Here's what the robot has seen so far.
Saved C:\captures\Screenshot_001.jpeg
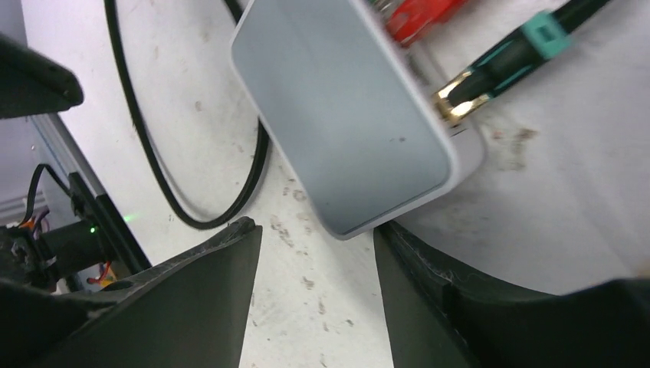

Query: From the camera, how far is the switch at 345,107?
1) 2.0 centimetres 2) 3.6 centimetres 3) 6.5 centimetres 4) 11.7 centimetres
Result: 4
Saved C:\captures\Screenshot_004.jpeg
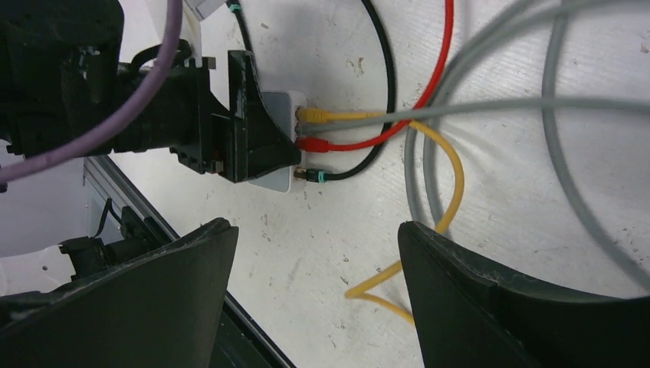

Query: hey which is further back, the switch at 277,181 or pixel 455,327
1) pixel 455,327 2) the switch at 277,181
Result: 2
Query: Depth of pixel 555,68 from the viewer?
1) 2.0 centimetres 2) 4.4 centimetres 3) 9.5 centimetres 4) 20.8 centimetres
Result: 4
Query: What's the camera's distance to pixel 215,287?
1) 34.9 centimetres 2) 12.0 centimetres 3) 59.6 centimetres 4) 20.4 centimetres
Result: 2
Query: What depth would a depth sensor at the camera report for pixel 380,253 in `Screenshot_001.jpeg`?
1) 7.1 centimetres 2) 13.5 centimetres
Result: 2
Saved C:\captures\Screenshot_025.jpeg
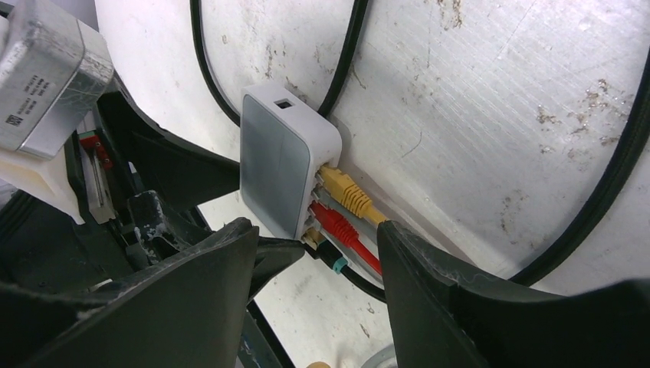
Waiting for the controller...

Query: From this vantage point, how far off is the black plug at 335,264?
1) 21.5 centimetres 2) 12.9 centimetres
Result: 1
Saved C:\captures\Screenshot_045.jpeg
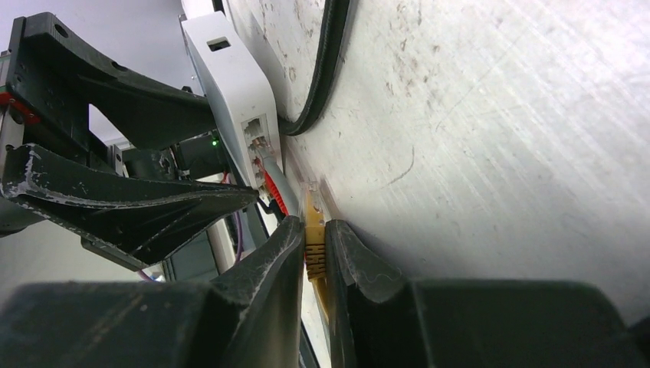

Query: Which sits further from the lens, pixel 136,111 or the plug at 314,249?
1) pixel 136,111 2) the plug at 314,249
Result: 1
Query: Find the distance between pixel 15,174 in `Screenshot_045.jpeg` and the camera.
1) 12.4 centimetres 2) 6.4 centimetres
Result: 1
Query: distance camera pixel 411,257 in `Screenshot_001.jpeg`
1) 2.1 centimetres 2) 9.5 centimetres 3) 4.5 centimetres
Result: 2
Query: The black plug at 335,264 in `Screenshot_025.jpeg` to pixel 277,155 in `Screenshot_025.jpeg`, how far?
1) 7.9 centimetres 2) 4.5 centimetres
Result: 1
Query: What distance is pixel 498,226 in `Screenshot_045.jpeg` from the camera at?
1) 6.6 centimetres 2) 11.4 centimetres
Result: 1
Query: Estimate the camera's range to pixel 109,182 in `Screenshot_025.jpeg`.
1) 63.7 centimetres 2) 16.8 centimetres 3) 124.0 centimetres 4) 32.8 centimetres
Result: 2
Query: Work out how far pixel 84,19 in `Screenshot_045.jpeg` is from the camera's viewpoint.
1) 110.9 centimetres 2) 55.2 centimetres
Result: 2
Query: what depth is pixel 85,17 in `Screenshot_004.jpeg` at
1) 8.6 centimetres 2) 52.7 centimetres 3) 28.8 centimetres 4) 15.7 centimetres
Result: 4
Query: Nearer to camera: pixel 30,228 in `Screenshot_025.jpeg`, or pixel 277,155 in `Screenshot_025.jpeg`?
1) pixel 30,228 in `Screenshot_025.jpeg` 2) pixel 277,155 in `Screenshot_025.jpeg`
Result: 1
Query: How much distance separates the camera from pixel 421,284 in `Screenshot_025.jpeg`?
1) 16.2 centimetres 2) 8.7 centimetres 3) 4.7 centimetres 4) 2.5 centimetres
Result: 2
